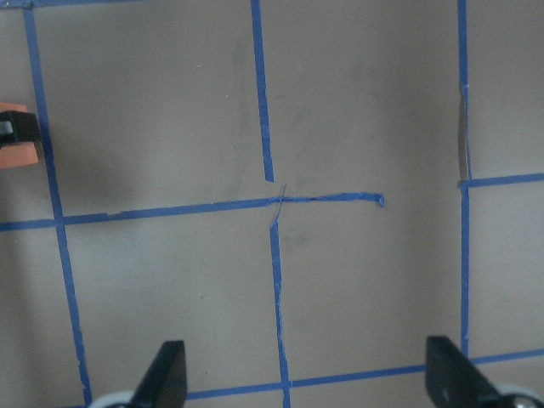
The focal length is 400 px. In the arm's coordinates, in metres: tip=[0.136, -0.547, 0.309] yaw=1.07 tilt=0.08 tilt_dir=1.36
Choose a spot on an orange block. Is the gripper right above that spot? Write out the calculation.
Orange block: pixel (18, 155)
Going straight down, the gripper lands at: (264, 233)
Gap right in the image ≈ -0.246 m
Gap up in the image ≈ 0.096 m
Image right, in the arm's axes = (cos(yaw), sin(yaw)) = (cos(1.07), sin(1.07)) = (0.480, 0.877)
Image up, in the arm's axes = (-sin(yaw), cos(yaw)) = (-0.877, 0.480)
Move = gap right · image right + gap up · image up = -0.246 · (0.480, 0.877) + 0.096 · (-0.877, 0.480) = (-0.202, -0.170) m
Target = tip + move = (0.136, -0.547) + (-0.202, -0.170) = (-0.066, -0.717) m
Length of the move = √((-0.202)² + (-0.170)²) = 0.264 m
Lined up (within 0.02 m)? 0.264 ≥ 0.02, so no
